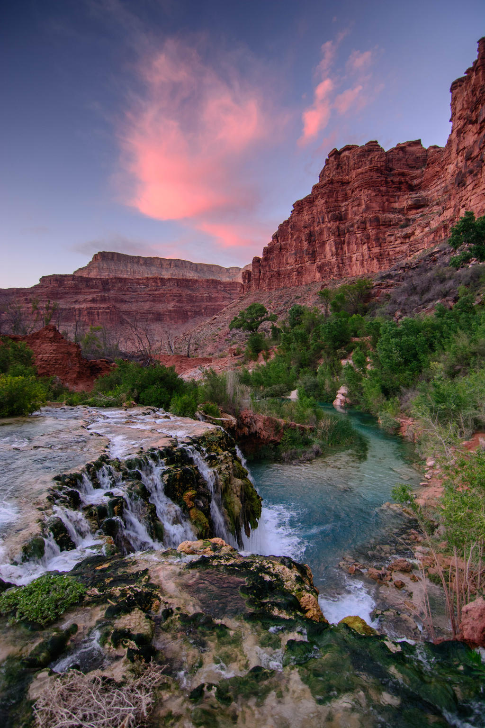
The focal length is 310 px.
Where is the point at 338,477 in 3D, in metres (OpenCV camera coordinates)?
(3.26, 3.85, 10.42)

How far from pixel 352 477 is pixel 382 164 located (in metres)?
68.8

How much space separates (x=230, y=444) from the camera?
29.5ft

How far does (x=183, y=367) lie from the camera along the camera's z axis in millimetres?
31562

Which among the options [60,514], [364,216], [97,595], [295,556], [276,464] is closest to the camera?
[97,595]

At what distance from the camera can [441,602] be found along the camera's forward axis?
15.9 feet

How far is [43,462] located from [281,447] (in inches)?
349

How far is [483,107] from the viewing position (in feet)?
101

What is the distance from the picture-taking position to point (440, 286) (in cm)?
2280

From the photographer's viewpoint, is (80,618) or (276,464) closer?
(80,618)

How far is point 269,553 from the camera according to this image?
22.3 ft

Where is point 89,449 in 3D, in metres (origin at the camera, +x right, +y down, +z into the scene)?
(-3.42, 1.90, 6.88)

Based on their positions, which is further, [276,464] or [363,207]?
[363,207]

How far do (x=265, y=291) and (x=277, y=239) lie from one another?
14.9m

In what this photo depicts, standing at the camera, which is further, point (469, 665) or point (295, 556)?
point (295, 556)

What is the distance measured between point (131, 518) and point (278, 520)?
14.5ft

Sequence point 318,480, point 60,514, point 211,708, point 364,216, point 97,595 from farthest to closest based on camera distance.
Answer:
point 364,216, point 318,480, point 60,514, point 97,595, point 211,708

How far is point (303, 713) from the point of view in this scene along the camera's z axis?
208cm

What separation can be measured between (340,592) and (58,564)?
14.8 ft

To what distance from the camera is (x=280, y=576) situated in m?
3.73

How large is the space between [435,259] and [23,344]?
34.8m

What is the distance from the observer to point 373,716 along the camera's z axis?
2.08 meters

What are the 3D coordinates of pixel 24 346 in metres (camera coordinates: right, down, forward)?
(-11.96, -0.95, 16.92)
